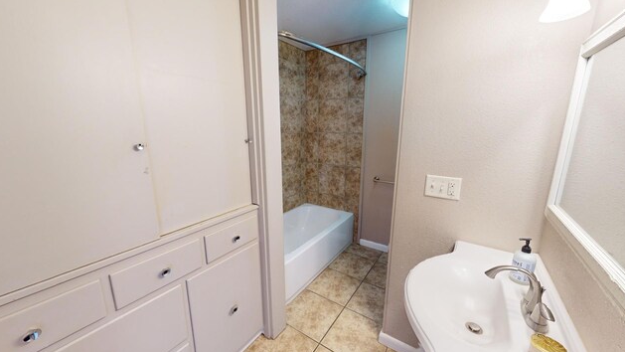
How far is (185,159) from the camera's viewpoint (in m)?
1.01

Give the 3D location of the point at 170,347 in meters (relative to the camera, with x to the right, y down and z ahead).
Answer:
(-0.64, 0.78, 1.05)

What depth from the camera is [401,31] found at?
7.32ft

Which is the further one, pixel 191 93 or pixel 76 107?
pixel 191 93

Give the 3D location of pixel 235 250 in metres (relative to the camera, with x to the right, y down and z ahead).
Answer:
(-0.43, 0.41, 1.29)

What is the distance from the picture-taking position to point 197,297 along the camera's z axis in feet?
3.70

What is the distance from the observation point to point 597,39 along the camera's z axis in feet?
2.52

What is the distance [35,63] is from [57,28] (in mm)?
118

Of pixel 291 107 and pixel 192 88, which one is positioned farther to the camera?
pixel 291 107

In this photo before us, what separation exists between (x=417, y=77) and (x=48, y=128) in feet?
4.69

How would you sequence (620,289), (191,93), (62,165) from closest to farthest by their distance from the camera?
1. (620,289)
2. (62,165)
3. (191,93)

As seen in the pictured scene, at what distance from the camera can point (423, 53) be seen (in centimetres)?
114

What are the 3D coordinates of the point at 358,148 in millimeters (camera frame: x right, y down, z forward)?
(531, -315, 2674)

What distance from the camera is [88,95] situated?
73cm

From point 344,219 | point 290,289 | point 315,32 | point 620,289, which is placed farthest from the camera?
point 344,219

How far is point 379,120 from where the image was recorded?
8.21 feet

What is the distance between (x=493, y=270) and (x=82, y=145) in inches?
54.0

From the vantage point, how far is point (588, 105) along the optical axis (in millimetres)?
806

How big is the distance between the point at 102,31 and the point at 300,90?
2.21 m

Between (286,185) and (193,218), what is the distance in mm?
1788

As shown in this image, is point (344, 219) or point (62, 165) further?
point (344, 219)

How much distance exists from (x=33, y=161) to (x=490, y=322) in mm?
1595

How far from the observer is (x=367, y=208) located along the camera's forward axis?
277cm
